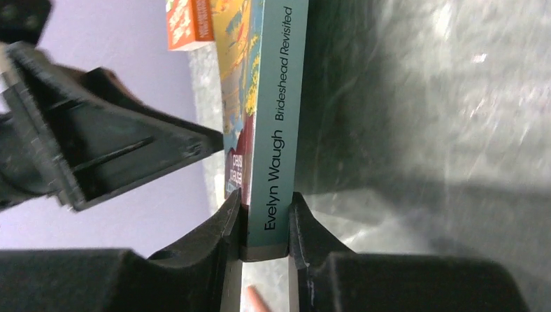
Depth estimate for the spot at pixel 61,290, please. 30 millimeters
How far does the camera sit from the spot at pixel 331,112? 169 millimeters
I want to know how far the spot at pixel 231,311 is from the camera. 95 millimeters
The spot at pixel 348,240 or the spot at pixel 538,117: which one is farther away from the camera? the spot at pixel 348,240
